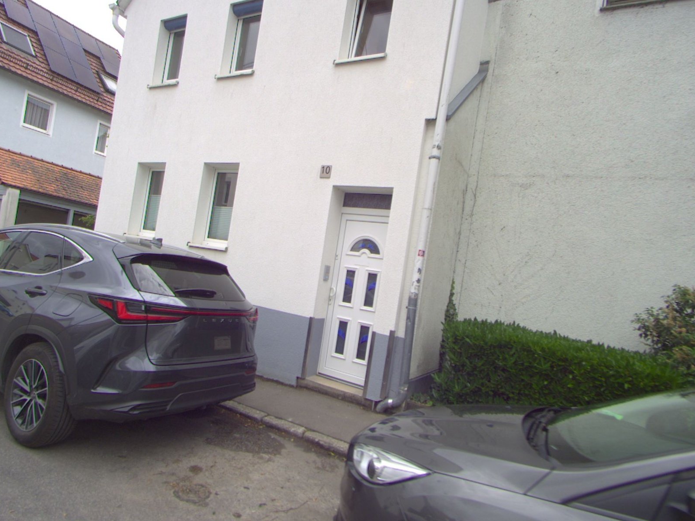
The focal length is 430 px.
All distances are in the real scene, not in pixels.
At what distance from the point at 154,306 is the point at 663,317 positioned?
4.64 meters

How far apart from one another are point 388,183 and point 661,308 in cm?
332

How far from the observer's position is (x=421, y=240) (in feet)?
15.8

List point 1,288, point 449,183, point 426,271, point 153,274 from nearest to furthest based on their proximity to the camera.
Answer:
1. point 153,274
2. point 1,288
3. point 426,271
4. point 449,183

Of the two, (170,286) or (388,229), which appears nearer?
(170,286)

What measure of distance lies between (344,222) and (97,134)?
1891cm

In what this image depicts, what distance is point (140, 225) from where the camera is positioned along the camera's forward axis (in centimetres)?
752

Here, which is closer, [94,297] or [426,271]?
[94,297]

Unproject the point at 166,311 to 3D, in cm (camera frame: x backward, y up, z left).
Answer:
(-306, -35, 132)

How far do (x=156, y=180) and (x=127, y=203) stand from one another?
0.68 m

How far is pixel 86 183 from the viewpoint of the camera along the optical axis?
49.7 ft

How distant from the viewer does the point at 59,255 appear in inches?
136

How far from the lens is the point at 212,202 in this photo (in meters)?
6.81

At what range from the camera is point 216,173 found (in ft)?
22.4

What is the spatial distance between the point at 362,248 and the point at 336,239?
1.20ft

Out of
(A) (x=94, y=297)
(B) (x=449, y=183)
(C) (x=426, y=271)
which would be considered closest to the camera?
(A) (x=94, y=297)

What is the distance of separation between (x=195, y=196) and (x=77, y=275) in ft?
11.7

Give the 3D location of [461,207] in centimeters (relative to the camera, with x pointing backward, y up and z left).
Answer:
(-581, 68, -153)

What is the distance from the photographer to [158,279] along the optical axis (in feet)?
10.2

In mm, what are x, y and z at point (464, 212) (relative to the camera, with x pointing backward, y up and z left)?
(-5936, 634, -1593)

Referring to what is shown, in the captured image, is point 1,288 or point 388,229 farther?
point 388,229

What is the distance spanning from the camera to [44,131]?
1818 cm

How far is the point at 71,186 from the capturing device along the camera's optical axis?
14.3 metres
